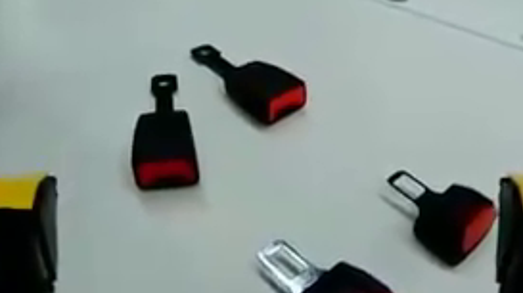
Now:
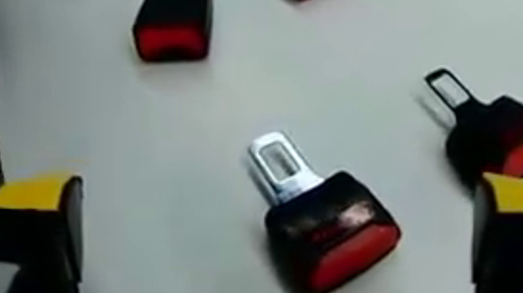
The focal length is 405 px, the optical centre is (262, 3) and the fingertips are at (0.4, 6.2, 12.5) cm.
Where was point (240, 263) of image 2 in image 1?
out of view
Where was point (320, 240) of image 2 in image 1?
out of view
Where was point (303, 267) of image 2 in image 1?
out of view
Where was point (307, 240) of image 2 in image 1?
out of view
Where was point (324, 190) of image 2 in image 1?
[329, 278]
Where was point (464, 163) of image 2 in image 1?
[432, 242]
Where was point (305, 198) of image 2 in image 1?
[315, 287]
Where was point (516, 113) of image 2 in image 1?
[466, 196]
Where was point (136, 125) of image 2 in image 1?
[150, 248]
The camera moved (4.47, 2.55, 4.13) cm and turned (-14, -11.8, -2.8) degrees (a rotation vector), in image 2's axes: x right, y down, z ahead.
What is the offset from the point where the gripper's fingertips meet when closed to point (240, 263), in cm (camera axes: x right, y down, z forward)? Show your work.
Same point in image 1: out of view, so can't triangulate
Estimated depth: about 15.9 cm
Right of the camera: about -1.0 cm
Down from the camera: about 12.0 cm
Offset = (right, down, depth) - fingertips = (-1.0, 12.0, 15.9) - (0.4, 6.2, 12.5) = (-1.4, 5.8, 3.4) cm
Between the fingers? no
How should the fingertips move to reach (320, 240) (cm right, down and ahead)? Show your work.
Same point in image 1: out of view, so can't triangulate
Estimated depth: about 14.1 cm
Right of the camera: about 2.4 cm
Down from the camera: about 9.5 cm
Offset = (right, down, depth) - fingertips = (2.4, 9.5, 14.1) - (0.4, 6.2, 12.5) = (2.0, 3.3, 1.6) cm
Between the fingers? no
